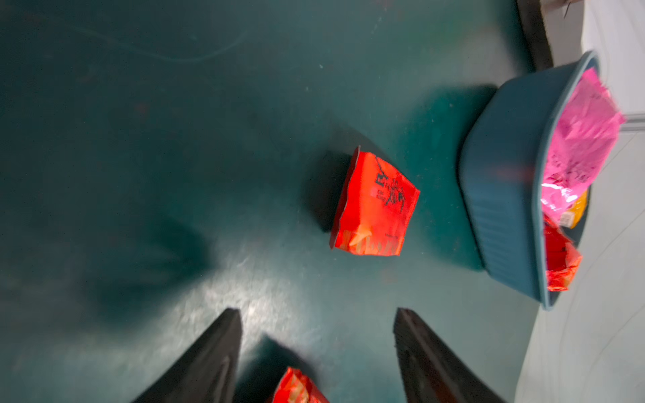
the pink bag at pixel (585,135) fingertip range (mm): 247
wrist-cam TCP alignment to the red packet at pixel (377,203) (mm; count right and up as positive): +34, +24
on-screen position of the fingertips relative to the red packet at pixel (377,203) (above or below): below
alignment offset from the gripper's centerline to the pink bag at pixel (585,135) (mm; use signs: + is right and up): +212, +49
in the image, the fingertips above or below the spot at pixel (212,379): above
